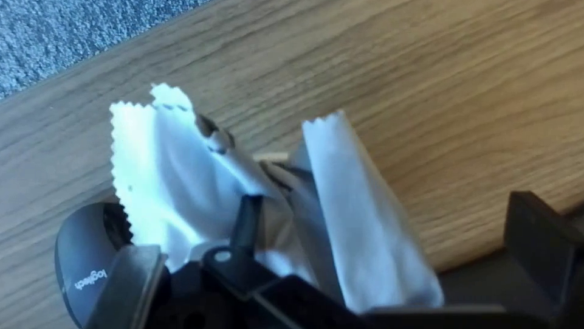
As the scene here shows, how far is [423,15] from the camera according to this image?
23.2 centimetres

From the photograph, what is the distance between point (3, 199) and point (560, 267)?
293 mm

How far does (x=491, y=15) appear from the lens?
230mm

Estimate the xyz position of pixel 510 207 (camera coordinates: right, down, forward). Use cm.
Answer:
(7.8, 1.5, 15.7)

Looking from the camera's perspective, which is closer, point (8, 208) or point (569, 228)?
point (569, 228)

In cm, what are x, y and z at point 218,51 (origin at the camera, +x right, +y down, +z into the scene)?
(-4.0, -6.2, 24.7)

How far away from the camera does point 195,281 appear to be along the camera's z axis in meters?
0.114

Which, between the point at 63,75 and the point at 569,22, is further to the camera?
the point at 63,75

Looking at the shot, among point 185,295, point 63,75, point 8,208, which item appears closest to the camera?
point 185,295

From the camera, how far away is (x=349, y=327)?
83mm

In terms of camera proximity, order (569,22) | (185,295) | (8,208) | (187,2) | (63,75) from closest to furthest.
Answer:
(185,295)
(569,22)
(63,75)
(8,208)
(187,2)

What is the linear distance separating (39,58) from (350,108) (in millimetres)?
981

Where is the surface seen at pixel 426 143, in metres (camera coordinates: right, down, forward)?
(0.076, -0.012, 0.250)

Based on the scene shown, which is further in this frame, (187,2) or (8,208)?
(187,2)

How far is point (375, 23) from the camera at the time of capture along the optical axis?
235 millimetres

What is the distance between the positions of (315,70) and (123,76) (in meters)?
0.107

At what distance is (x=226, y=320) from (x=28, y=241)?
22.4 cm

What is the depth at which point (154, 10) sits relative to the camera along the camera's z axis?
967 millimetres

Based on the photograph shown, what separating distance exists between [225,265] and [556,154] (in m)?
0.217

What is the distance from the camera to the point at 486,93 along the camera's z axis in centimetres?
24.1

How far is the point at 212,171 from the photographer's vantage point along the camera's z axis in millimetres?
159

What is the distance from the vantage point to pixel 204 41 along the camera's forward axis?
0.807ft

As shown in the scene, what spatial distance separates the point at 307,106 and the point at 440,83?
0.074 metres
